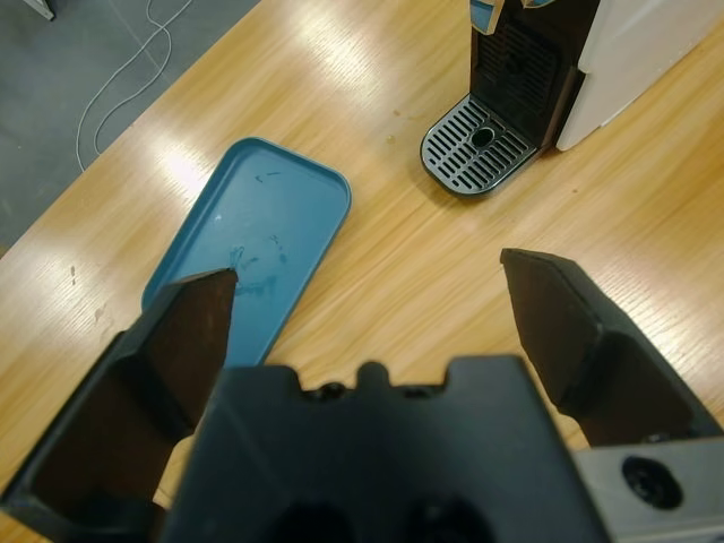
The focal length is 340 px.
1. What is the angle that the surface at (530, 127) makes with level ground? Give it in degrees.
89°.
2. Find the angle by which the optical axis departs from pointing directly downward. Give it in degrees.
21°.
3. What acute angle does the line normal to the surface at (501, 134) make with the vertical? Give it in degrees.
2°.
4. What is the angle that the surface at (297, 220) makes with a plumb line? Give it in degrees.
90°.
